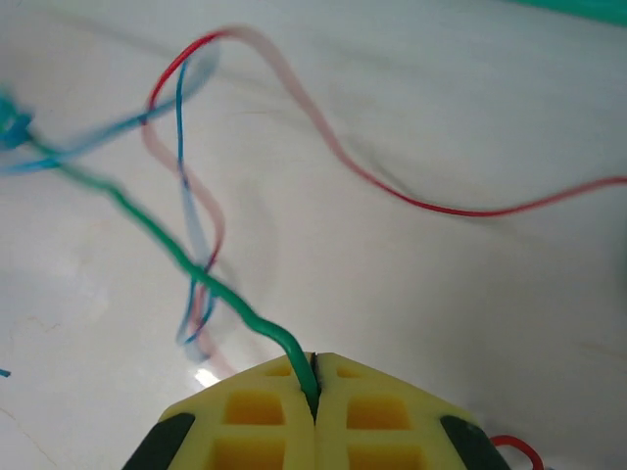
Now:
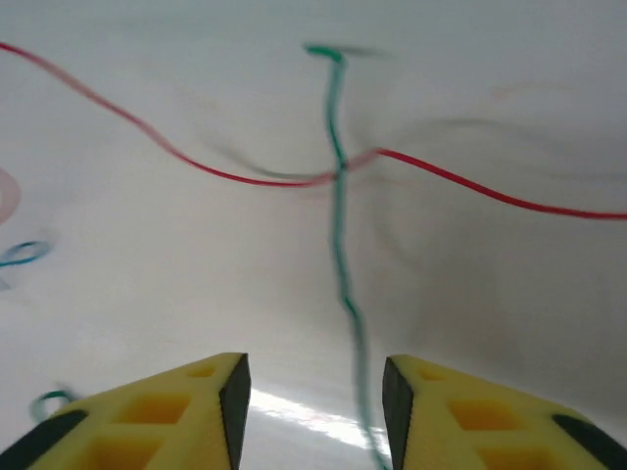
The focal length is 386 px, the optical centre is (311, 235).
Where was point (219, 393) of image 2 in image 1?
on the gripper
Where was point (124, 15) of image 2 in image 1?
[383, 51]
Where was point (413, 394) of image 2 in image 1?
on the gripper
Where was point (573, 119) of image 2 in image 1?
out of view
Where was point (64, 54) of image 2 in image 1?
[290, 68]
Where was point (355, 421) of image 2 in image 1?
out of view
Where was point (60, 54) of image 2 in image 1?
[285, 67]
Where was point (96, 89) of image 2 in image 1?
[323, 121]
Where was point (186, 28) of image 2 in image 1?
[465, 94]
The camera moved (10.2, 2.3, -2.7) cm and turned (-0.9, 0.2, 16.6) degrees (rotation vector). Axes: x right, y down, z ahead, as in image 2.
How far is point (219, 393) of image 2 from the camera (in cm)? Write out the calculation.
In image 1: it moves with the camera, so can't triangulate
Depth ≈ 7.1 cm
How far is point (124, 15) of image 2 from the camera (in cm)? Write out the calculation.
In image 1: (383, 51)
Lens distortion: small
Without the rotation = (383, 51) rotated by (0.9, -0.2, -16.6) degrees = (325, 31)
Shift in x = 325 - 124 = 201 px
Pixels from centre = 325 - 311 = 14 px
Depth = (focal length · move right - pixels from centre · move ahead) / shift = (386 · 10.2 - 14 · (-2.7)) / 201 = (3937.2 - (-37.8)) / 201 = 3975 / 201 = 19.8 cm
